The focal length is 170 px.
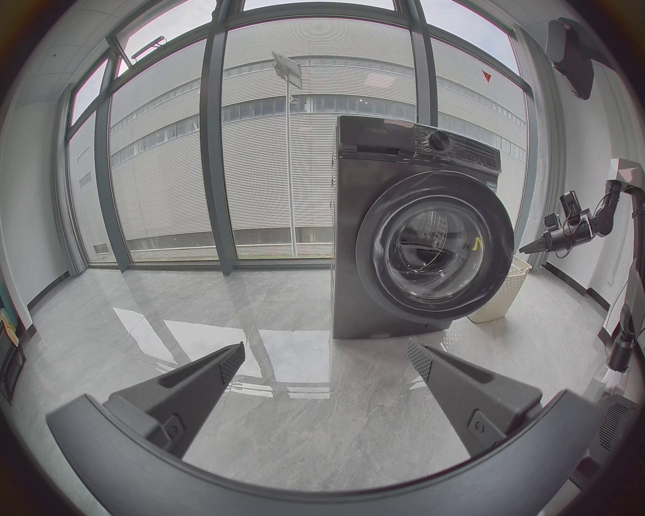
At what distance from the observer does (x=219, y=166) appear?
1021mm

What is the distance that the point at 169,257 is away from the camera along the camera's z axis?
4.468 feet

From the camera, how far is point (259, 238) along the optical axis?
1.319 metres

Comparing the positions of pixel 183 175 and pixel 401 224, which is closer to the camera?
pixel 401 224

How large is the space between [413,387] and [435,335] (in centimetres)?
31.2

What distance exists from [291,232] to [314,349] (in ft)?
2.832

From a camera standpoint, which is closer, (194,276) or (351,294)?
(351,294)

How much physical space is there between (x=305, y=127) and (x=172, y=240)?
1477mm

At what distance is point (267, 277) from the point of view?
1.228 meters

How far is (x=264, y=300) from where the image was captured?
1.001m

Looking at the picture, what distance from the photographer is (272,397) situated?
1.620ft

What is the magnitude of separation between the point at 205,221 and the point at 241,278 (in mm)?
554

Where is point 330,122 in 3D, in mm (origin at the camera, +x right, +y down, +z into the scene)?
(53, -883, 967)

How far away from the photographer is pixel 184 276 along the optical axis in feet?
4.037

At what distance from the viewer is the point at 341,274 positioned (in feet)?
1.887

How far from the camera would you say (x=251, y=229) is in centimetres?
128.5

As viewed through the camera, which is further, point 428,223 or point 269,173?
point 269,173

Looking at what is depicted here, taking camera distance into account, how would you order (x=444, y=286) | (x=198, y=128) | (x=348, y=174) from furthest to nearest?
(x=198, y=128)
(x=444, y=286)
(x=348, y=174)

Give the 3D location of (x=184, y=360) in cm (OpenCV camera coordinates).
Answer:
(-61.2, 45.8, 57.7)

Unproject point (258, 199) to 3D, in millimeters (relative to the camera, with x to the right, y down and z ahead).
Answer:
(-459, -422, 1187)

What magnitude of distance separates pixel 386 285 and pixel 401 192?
11.31 inches

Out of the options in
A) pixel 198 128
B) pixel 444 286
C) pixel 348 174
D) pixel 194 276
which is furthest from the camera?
pixel 194 276

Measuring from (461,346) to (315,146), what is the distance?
1.415 m
